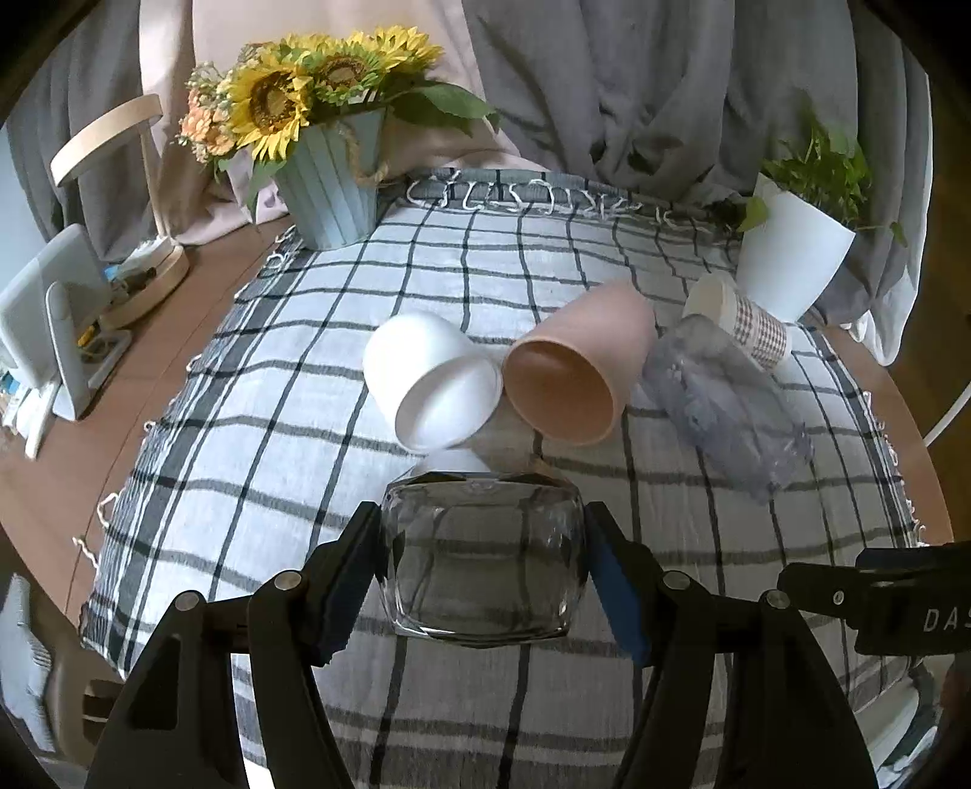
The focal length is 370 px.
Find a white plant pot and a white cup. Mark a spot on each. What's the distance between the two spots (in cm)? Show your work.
White plant pot: pixel (787, 272), depth ≈ 29.0 cm
White cup: pixel (433, 382), depth ≈ 18.1 cm
Gap in the image plane ≈ 39.2 cm
Depth gap = 29.0 − 18.1 = 10.9 cm
Distance = √(gap in the image plane² + depth gap²) = √(39.2² + 10.9²) = 40.7 cm
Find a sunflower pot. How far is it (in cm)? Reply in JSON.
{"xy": [325, 182], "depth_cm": 30.8}
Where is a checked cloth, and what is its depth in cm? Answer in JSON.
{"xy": [258, 464], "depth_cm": 21.0}
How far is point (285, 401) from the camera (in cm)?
24.2
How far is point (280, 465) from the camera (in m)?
0.211
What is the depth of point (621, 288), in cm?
23.5
